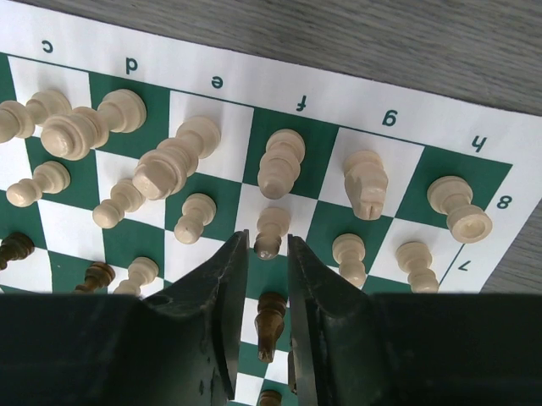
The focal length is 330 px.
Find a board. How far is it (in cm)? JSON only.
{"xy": [428, 137], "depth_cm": 13.7}
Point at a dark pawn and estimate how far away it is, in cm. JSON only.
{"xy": [15, 247], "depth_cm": 18.8}
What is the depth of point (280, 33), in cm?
12.6
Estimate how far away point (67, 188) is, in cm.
17.4
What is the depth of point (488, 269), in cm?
16.3
